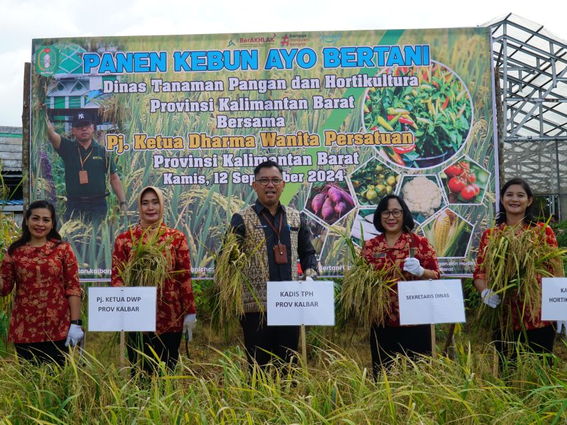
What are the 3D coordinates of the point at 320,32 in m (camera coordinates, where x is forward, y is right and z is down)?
(5.73, 0.35, -1.74)

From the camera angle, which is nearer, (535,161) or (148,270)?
(148,270)

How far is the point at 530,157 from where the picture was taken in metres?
12.6

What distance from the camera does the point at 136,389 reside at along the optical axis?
292 centimetres

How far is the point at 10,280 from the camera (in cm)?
375

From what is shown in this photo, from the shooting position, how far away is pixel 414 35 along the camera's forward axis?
576 cm

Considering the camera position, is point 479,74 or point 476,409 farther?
point 479,74

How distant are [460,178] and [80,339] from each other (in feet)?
12.2

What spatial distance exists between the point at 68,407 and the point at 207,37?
387 cm

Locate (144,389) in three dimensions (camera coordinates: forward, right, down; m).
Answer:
(3.17, -0.74, 0.94)

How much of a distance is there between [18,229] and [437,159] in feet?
12.5

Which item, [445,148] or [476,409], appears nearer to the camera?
[476,409]

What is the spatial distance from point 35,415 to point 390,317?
204 centimetres

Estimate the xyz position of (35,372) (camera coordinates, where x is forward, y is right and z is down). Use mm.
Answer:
(3262, -1367, 882)

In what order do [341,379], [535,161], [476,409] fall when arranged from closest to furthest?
[476,409] → [341,379] → [535,161]

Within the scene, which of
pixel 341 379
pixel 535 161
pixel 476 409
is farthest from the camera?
pixel 535 161

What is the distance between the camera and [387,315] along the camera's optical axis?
367 cm

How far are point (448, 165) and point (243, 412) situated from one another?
3.72 meters

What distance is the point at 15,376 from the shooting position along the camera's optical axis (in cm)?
328

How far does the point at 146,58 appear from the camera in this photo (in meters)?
5.73

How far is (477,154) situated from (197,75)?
2.79 m

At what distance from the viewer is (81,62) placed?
5.74 meters

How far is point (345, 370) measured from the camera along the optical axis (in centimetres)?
327
